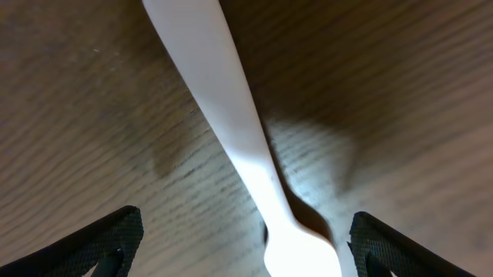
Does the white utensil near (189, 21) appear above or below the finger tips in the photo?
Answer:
above
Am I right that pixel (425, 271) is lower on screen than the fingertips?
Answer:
yes
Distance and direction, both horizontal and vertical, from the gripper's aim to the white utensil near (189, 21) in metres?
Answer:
left 0.018 m, up 0.072 m
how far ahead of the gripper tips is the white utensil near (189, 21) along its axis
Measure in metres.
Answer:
approx. 0.018 m
